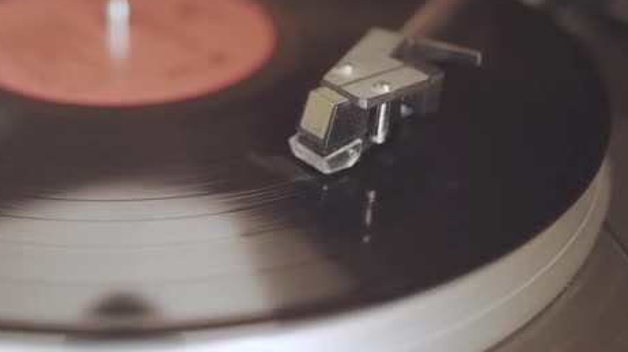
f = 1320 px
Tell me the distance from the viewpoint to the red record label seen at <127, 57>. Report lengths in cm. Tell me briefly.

The red record label seen at <127, 57> is at a depth of 39.8 centimetres.

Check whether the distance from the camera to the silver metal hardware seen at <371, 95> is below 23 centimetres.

No

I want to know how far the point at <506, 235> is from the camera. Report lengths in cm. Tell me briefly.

From the viewpoint of this photo, the point at <506, 235> is 30.1 centimetres away.

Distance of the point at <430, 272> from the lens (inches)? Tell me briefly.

The point at <430, 272> is at a depth of 11.5 inches.

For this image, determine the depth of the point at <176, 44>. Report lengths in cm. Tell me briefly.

From where the picture was taken, the point at <176, 44> is about 40.7 centimetres away.

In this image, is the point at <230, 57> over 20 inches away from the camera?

No

